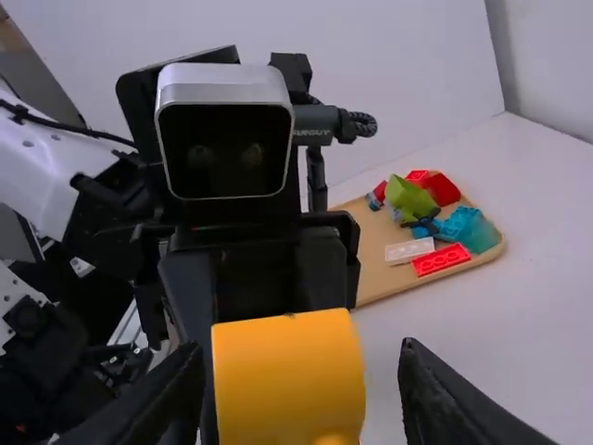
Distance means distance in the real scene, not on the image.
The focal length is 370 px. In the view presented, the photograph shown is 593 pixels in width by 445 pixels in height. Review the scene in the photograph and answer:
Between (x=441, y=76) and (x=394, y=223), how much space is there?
33.2cm

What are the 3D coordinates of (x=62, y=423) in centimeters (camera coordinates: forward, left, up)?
(35.8, 23.4, -19.5)

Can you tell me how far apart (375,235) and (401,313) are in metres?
0.17

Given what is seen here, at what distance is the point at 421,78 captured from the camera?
690mm

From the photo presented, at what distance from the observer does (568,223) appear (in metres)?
0.42

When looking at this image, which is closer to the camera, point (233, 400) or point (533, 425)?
point (233, 400)

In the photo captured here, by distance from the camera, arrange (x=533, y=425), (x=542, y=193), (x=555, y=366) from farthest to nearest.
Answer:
(x=542, y=193) → (x=555, y=366) → (x=533, y=425)

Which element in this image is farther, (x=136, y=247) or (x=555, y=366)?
(x=555, y=366)

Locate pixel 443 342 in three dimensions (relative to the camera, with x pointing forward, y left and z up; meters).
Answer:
(0.361, -0.146, -0.116)

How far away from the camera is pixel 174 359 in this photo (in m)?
0.08

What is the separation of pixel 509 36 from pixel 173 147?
74.2cm

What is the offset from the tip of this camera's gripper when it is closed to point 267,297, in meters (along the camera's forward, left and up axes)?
(0.058, 0.013, 0.005)

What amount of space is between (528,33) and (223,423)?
74.7cm

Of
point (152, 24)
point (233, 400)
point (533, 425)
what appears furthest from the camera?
point (152, 24)

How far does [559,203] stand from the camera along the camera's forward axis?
0.45 meters

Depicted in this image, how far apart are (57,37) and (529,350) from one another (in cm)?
83.0

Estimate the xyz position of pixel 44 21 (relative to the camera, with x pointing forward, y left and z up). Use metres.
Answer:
(0.622, 0.436, 0.354)

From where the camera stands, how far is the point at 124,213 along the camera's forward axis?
22.0 cm

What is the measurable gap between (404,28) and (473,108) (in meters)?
0.21

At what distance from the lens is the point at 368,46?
2.168 ft

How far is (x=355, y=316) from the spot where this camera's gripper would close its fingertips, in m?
0.36

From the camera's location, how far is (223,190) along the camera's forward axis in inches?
5.33

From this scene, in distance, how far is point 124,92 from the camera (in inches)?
7.39

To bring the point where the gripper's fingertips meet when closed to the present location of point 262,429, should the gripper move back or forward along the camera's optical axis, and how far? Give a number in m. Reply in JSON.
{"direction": "back", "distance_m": 0.018}

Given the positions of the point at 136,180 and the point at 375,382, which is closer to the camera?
the point at 136,180

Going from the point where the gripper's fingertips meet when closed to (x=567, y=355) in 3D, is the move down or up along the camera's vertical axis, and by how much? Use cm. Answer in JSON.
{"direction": "down", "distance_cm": 7.3}

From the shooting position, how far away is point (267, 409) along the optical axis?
76mm
